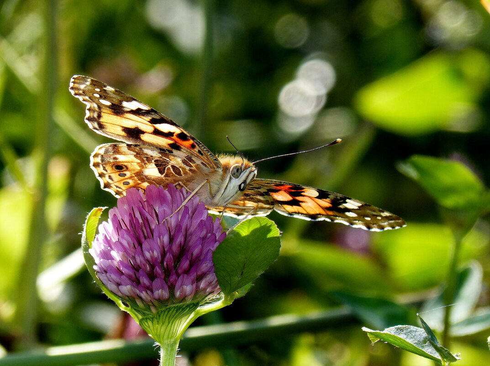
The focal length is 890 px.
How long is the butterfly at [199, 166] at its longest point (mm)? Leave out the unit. 64
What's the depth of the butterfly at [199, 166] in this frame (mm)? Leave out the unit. 163
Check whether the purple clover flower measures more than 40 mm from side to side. No
